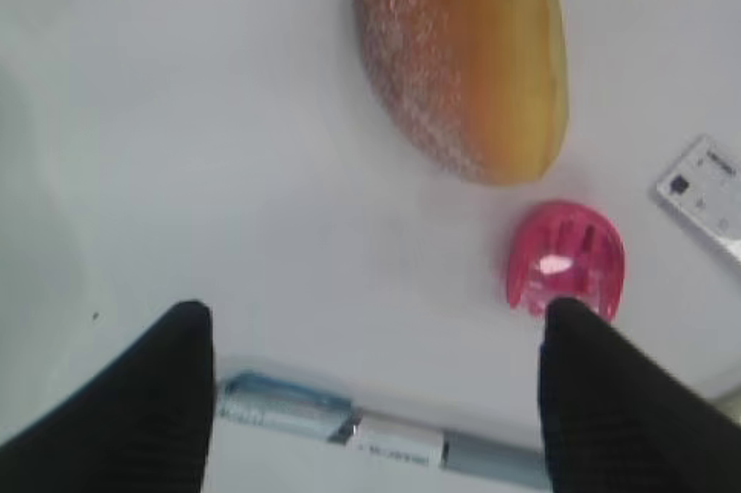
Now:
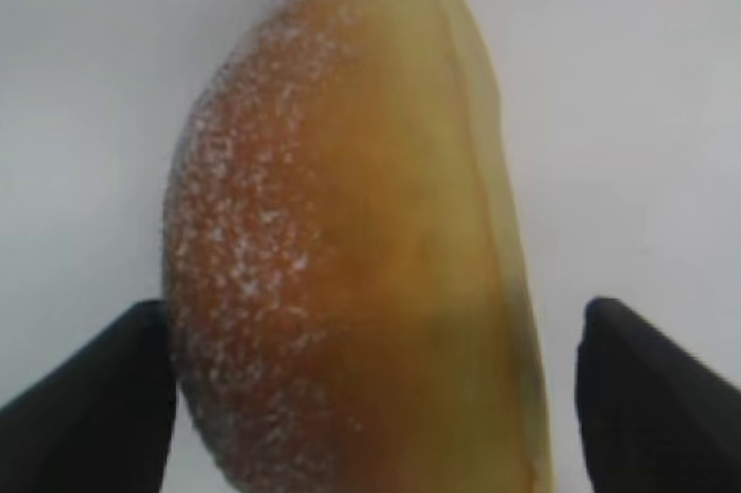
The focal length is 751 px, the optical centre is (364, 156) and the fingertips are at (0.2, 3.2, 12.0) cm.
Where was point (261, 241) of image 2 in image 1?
out of view
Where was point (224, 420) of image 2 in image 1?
[395, 29]
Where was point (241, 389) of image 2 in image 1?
[405, 11]
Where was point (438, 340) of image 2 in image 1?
out of view
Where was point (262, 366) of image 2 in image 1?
out of view
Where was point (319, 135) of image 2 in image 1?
out of view
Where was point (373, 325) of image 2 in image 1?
out of view
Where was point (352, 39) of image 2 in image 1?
out of view
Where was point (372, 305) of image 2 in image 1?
out of view
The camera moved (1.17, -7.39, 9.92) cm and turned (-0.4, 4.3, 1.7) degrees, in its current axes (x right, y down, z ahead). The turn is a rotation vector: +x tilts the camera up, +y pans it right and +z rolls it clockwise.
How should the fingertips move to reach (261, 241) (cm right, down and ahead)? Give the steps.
Same point in image 1: out of view, so can't triangulate
Depth ≈ 10.8 cm
Right of the camera = (x - centre x) × depth / focal length = (261 - 364) × 10.8 / 751 = -1.5 cm
Down from the camera = (y - centre y) × depth / focal length = (241 - 156) × 10.8 / 751 = 1.2 cm
Offset = (right, down, depth) - fingertips = (-1.5, 1.2, 10.8) - (0.2, 3.2, 12.0) = (-1.7, -2.0, -1.2) cm
Between the fingers? no
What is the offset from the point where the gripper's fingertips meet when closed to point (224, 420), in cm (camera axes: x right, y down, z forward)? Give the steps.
Same point in image 1: (395, 29)
Lens distortion: small
With the camera's turn undone = (395, 29) rotated by (0.4, -4.3, -1.7) degrees = (335, 24)
Shift in y = 24 - 420 = -396 px
Pixels from centre = 24 - 156 = -132 px
Depth = (focal length × move down - pixels from centre × move ahead) / shift = (751 × (-7.39) - (-132) × 9.92) / (-396) = (-5549.89 - (-1309.44)) / (-396) = -4240.45 / (-396) = 10.7 cm
Right of the camera = (x - centre x) × depth / focal length = (224 - 364) × 10.7 / 751 = -2.0 cm
Down from the camera = (y - centre y) × depth / focal length = (420 - 156) × 10.7 / 751 = 3.8 cm
Offset = (right, down, depth) - fingertips = (-2.0, 3.8, 10.7) - (0.2, 3.2, 12.0) = (-2.2, 0.6, -1.3) cm
Between the fingers? maybe
